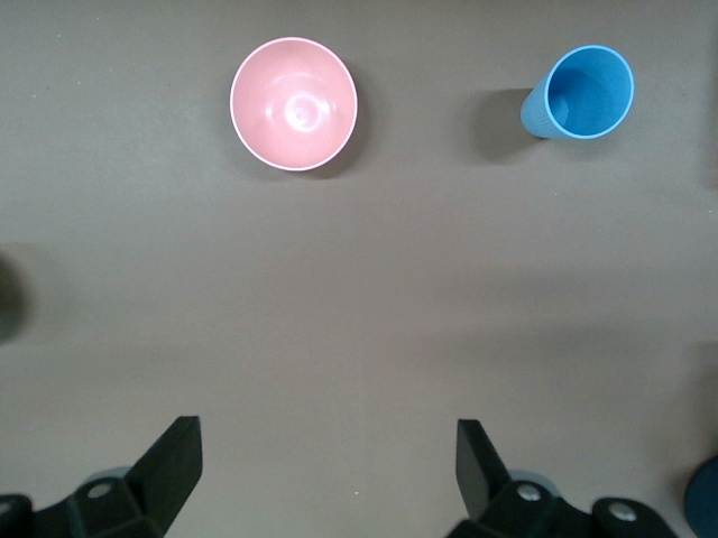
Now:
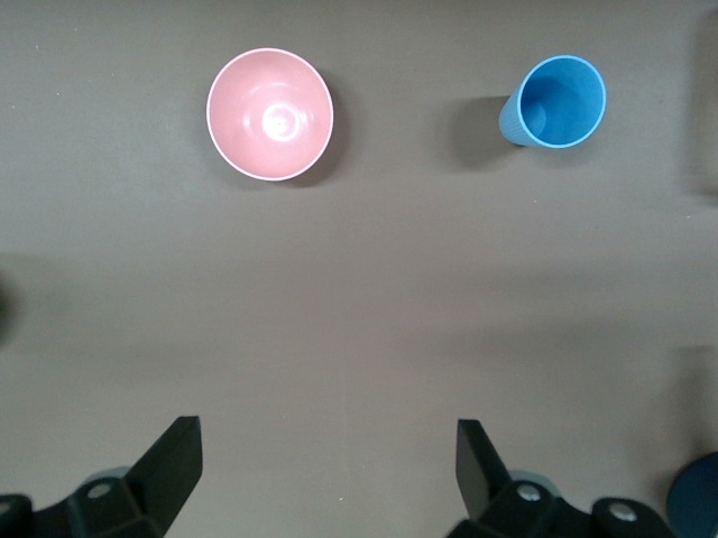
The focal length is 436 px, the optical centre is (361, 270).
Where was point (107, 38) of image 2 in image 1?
[129, 27]
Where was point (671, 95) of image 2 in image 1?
[694, 89]
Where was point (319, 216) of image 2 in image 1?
[339, 208]
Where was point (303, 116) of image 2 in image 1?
[325, 106]
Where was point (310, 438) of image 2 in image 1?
[326, 432]
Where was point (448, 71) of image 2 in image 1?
[470, 63]
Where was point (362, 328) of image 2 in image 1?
[381, 321]
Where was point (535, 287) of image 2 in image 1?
[555, 281]
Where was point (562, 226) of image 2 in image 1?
[583, 220]
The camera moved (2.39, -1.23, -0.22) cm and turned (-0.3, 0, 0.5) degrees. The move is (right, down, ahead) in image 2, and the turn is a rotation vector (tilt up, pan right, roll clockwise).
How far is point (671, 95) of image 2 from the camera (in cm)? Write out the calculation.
Match in image 1: (694, 89)
Lens distortion: small
Corrected for the turn = (694, 89) rotated by (0.3, 0, -0.5) degrees = (693, 83)
Disparity in x = 693 - 671 = 22 px
Pixels from centre = 693 - 361 = 332 px
Depth = (focal length * move right - pixels from centre * move ahead) / disparity = (436 * 2.39 - 332 * (-0.22)) / 22 = (1042.04 - (-73.04)) / 22 = 1115.08 / 22 = 50.7 cm
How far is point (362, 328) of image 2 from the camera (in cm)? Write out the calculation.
Match in image 1: (381, 321)
Lens distortion: small
Corrected for the turn = (381, 321) rotated by (0.3, 0, -0.5) degrees = (381, 319)
Disparity in x = 381 - 362 = 19 px
Pixels from centre = 381 - 361 = 20 px
Depth = (focal length * move right - pixels from centre * move ahead) / disparity = (436 * 2.39 - 20 * (-0.22)) / 19 = (1042.04 - (-4.4)) / 19 = 1046.44 / 19 = 55.1 cm
